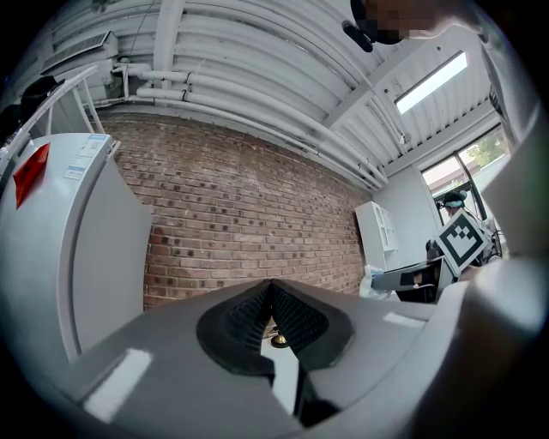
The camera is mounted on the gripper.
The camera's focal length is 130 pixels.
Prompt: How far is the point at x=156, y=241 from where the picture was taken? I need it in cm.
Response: Roughly 61.5 cm.

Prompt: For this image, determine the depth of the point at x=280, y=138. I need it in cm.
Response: About 145.6 cm.

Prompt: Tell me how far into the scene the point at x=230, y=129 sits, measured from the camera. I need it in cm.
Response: Somewhere near 118.1 cm.

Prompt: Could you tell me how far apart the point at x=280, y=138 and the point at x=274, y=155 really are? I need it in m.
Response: It's about 0.324 m.

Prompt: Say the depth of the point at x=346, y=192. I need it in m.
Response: Roughly 1.955 m from the viewpoint.

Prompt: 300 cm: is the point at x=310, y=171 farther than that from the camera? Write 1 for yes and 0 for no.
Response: 0

